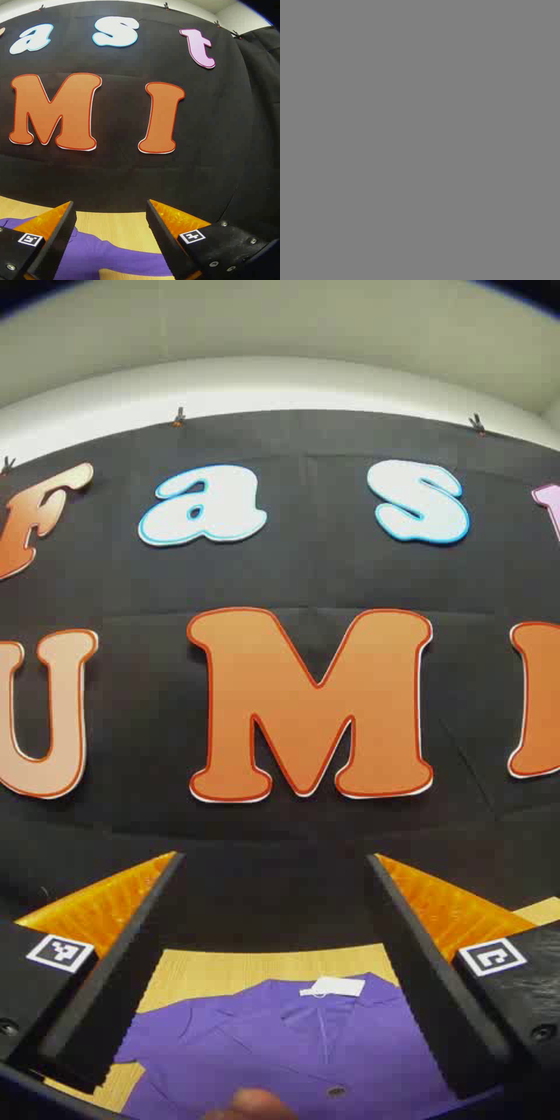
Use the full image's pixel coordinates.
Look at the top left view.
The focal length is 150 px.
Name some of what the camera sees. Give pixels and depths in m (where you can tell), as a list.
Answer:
- black cloth wall [111,177]: 0.561 m
- tabletop [115,227]: 0.525 m
- garment [83,256]

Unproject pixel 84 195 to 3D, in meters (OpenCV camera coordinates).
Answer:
(-0.233, 0.281, 0.565)

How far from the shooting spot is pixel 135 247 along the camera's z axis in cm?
40.4

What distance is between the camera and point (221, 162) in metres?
0.672

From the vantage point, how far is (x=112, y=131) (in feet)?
1.645

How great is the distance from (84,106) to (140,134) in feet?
0.748

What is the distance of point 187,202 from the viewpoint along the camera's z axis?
28.15 inches

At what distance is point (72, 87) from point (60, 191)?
0.490 meters

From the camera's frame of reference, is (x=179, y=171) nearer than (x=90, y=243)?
No

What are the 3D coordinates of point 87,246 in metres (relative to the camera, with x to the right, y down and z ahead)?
(-0.151, 0.427, 0.357)

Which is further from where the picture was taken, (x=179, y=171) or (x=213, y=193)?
(x=213, y=193)

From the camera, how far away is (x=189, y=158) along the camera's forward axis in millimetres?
624

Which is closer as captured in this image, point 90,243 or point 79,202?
point 90,243

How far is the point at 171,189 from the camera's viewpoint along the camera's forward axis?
66.2 cm

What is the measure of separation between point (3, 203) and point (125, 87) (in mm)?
851

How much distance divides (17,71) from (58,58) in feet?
0.608

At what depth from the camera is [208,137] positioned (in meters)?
0.619

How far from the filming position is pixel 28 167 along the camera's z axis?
45.7 cm
